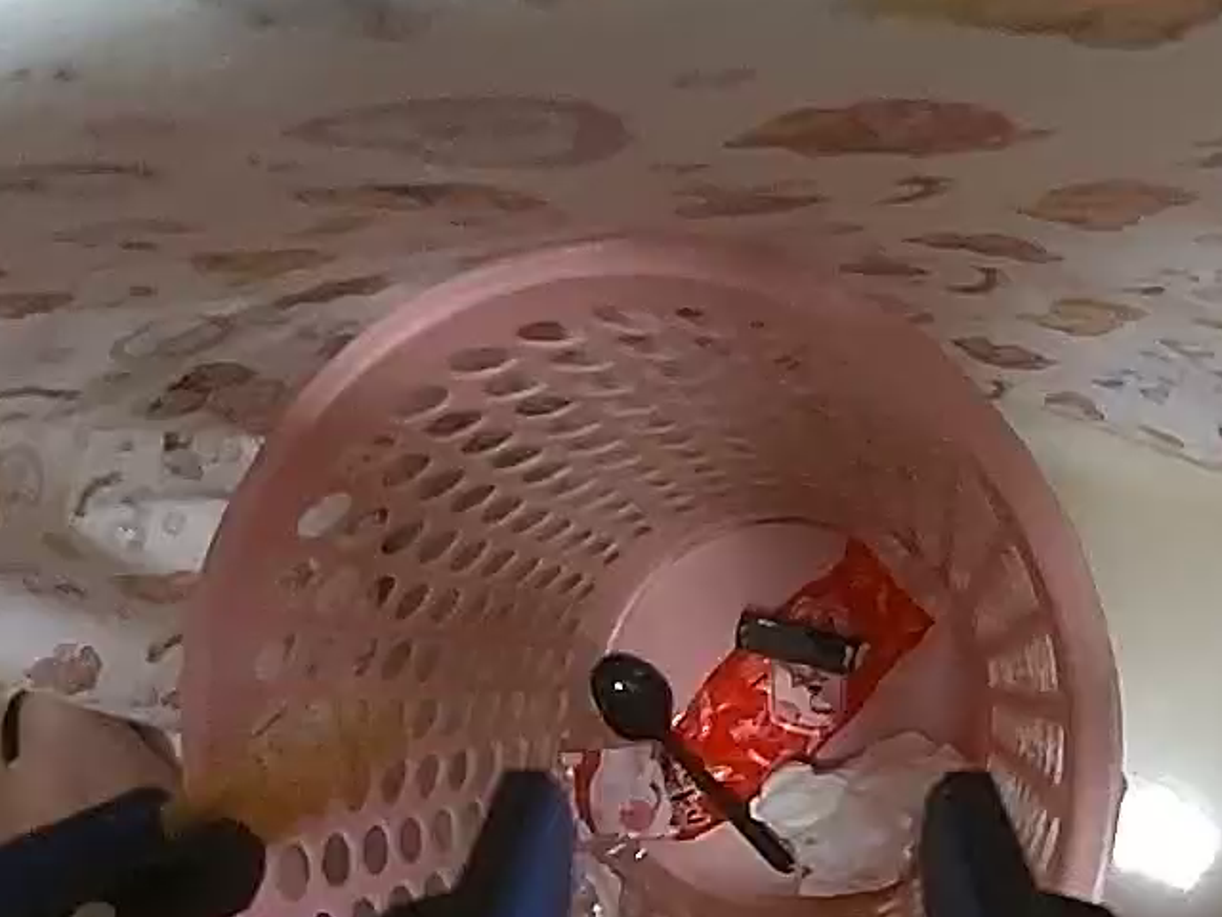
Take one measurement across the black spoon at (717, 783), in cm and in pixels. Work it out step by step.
Real size ≈ 11.2 cm
Edges: (598, 663), (797, 863)
Size in pixels = √((797 - 598)² + (863 - 663)²) = 282 px
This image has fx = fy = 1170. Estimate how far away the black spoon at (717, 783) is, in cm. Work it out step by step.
Depth = focal length · real size / size in pixels = 1170 · 11.2 / 282 = 46.5 cm
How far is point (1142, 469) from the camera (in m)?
0.437
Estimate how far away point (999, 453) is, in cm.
24.6
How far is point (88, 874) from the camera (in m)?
0.172
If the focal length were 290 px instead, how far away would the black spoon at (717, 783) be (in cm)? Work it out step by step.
Depth = focal length · real size / size in pixels = 290 · 11.2 / 282 = 11.5 cm
